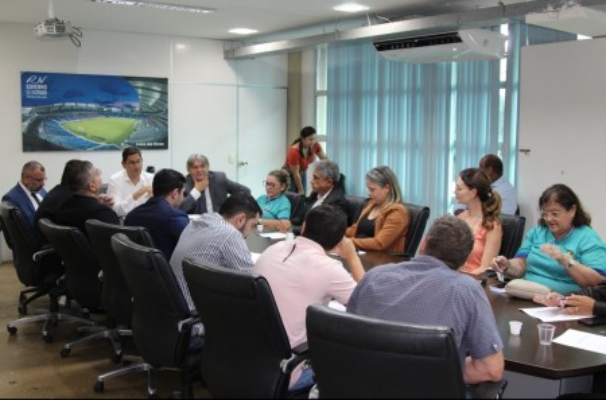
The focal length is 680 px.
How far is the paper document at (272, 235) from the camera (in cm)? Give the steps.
Edge pixels: (258, 235), (287, 235)
Actual size: about 21.4 cm
Apparent size = 287 - 258 = 29 px
Distance from the camera = focal length * actual size / apparent size = 680 * 21.4 / 29 = 501.8 cm
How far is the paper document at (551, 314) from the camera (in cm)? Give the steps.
Edge pixels: (528, 315), (590, 315)
Actual size: about 27.1 cm
Apparent size = 590 - 528 = 62 px
Distance from the camera = focal length * actual size / apparent size = 680 * 27.1 / 62 = 297.2 cm
